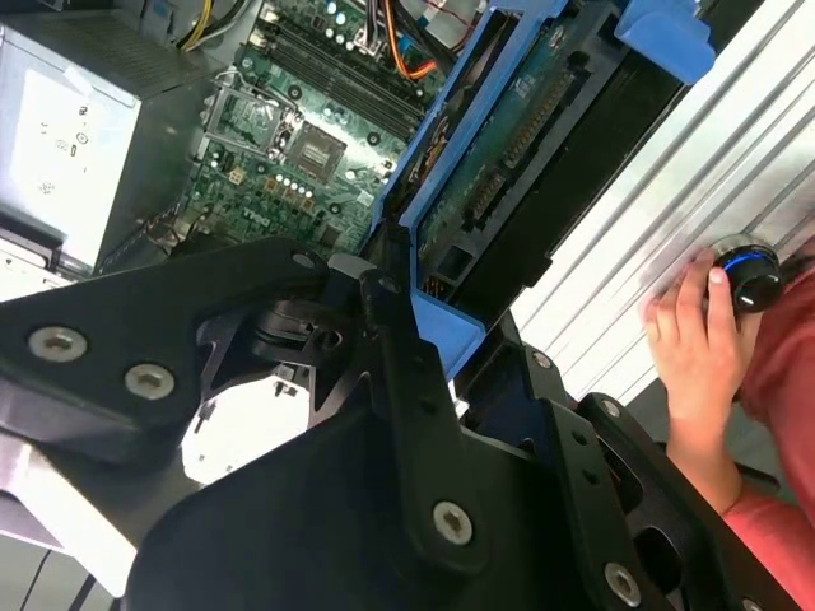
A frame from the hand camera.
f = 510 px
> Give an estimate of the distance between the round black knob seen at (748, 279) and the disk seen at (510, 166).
It's about 44.8 centimetres.
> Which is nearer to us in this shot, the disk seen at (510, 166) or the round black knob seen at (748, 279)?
I'd say the disk.
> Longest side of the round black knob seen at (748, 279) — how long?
Somewhere around 7.5 centimetres.
